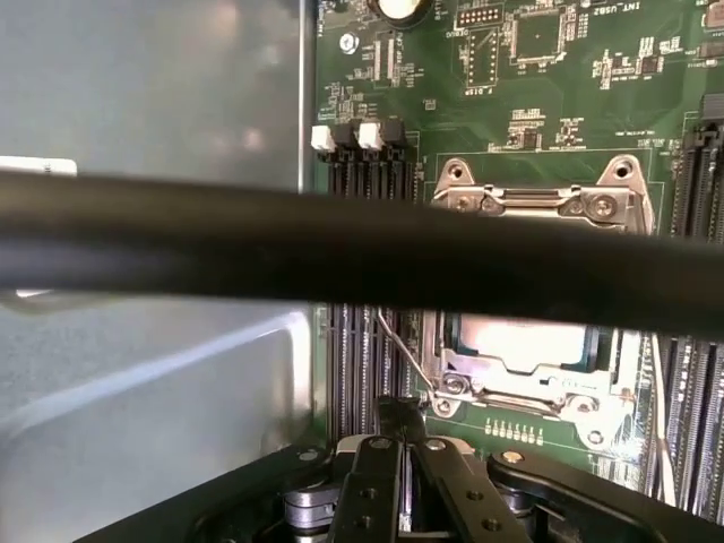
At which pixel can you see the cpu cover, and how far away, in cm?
[543,204], 15.3 cm

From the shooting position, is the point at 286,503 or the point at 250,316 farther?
the point at 250,316

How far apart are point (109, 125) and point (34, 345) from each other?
57 mm

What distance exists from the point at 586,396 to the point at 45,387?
0.531ft

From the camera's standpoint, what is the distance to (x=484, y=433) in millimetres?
177

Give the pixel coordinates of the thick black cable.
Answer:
[362,242]

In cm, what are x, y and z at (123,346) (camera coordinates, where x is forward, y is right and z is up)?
(12.0, -6.5, -1.9)

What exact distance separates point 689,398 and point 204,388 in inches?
6.45

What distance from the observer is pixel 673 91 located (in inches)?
5.45

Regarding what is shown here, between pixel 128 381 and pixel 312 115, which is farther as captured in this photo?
pixel 312 115

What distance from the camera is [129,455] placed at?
0.129 metres

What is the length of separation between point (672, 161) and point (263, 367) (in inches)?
6.47

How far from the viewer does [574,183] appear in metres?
0.153

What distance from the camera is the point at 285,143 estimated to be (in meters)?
0.183

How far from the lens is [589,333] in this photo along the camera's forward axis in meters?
0.153

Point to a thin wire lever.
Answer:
(413,362)

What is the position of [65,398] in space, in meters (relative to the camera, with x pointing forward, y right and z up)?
(0.108, -0.073, -0.030)

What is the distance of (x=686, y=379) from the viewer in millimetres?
146

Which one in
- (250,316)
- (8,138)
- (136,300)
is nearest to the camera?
(8,138)

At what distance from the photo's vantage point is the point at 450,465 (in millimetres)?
106
